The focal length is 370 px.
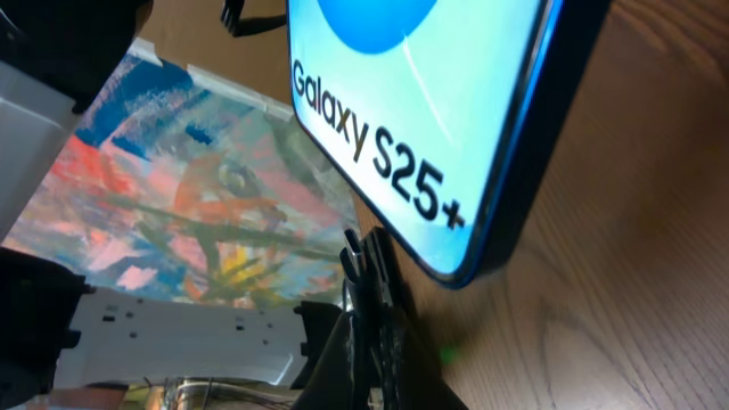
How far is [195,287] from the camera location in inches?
50.62

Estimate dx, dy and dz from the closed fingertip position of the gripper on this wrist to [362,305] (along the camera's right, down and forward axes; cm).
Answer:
(0.1, -1.0, -0.7)

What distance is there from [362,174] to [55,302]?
0.326 meters

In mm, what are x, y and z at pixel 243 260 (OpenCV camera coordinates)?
(-387, 189, 1215)

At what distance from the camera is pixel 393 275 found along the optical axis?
53.0cm

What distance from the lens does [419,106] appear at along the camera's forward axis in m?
0.048

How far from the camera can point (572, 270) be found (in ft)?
1.097

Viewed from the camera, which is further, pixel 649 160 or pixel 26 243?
pixel 26 243

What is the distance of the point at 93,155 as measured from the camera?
0.848 meters

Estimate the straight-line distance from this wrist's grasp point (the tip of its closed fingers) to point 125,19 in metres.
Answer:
0.165

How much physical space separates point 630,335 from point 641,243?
7.3 cm

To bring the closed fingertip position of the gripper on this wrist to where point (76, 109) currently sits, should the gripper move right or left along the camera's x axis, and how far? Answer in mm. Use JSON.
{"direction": "left", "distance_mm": 136}

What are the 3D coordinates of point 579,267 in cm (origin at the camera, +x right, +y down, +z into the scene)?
(19.7, 5.8, 33.1)

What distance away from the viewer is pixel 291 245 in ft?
3.920

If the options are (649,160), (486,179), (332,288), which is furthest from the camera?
(332,288)

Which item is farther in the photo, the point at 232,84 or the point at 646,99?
the point at 232,84

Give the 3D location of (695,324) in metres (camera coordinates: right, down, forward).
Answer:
(0.234, 0.085, 0.256)

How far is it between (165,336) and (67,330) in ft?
0.221

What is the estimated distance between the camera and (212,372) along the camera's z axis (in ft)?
1.070

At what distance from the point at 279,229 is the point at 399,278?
676mm

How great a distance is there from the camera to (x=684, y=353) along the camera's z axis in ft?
0.842

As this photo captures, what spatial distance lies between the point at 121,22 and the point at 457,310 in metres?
0.403

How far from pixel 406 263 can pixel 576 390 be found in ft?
0.860

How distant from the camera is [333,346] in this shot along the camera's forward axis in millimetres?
74

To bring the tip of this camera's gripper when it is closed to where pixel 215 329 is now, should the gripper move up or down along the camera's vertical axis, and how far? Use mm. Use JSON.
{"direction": "down", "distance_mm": 79}

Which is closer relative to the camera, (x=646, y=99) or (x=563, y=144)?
(x=646, y=99)

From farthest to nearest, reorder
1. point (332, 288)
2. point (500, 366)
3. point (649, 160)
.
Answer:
point (332, 288) > point (500, 366) > point (649, 160)
